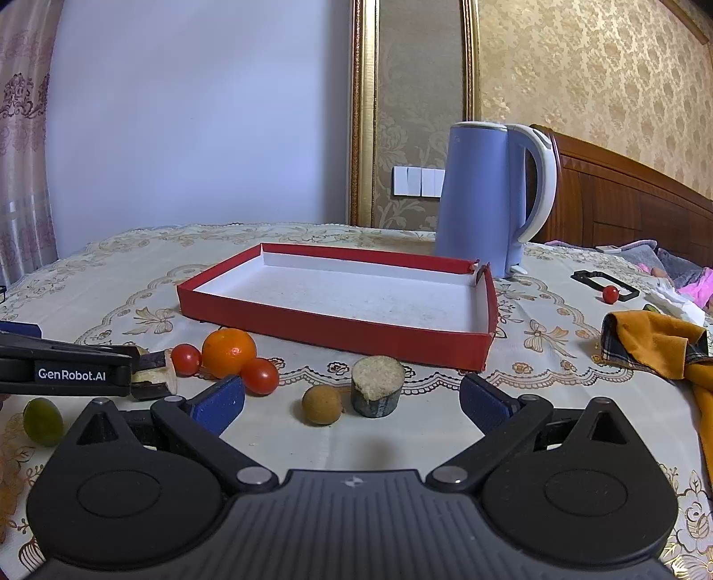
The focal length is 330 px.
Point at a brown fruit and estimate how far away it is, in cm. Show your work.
Pixel: (323, 408)
Edge pixels: (302, 408), (341, 401)
Size in the image = √((341 − 302)² + (408 − 401)²) = 40 px
Actual size ≈ 2.5 cm
Depth = focal length × actual size ÷ size in the image = 330 × 2.5 ÷ 40 = 20.6 cm
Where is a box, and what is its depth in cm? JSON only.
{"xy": [404, 307], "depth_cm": 36.3}
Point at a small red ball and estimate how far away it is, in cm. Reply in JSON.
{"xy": [184, 355], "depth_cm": 23.7}
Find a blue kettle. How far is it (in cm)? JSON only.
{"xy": [484, 224], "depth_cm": 44.7}
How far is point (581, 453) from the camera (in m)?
0.054
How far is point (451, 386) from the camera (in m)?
0.242
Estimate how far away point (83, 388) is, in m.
0.123
